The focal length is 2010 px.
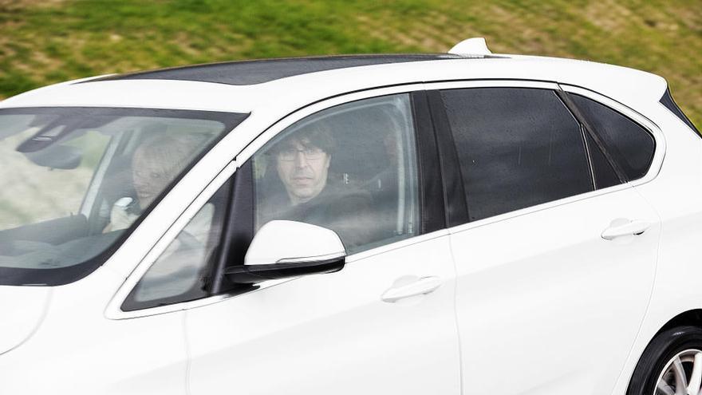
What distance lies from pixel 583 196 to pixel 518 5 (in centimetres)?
2274

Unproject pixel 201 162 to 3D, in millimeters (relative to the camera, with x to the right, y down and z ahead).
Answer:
(-441, -103, 5930)

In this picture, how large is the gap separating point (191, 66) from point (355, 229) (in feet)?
5.13

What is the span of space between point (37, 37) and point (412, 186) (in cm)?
1514

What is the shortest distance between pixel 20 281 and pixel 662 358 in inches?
140

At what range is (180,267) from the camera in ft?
18.8

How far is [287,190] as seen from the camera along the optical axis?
638 cm

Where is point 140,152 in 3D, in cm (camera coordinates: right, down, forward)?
(-67, -14, 637)

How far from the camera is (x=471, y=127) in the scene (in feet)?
24.2

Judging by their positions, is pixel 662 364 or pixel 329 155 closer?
pixel 329 155

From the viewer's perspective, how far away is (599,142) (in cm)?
814

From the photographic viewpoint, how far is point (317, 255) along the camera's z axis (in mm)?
5672

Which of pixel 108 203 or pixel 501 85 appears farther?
pixel 501 85

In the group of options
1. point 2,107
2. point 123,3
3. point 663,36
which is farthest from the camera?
point 663,36

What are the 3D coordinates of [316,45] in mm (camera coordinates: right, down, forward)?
(-411, -1794, 23828)

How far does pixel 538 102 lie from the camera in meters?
7.93

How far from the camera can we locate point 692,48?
30906 mm

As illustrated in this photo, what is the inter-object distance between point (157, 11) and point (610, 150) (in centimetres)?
1596

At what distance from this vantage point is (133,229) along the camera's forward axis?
225 inches

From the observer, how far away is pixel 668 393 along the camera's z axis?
28.0 feet

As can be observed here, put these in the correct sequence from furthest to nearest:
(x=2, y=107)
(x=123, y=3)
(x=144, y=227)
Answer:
(x=123, y=3)
(x=2, y=107)
(x=144, y=227)

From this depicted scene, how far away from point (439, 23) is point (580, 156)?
19.6 metres

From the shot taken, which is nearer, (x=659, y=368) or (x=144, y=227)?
(x=144, y=227)
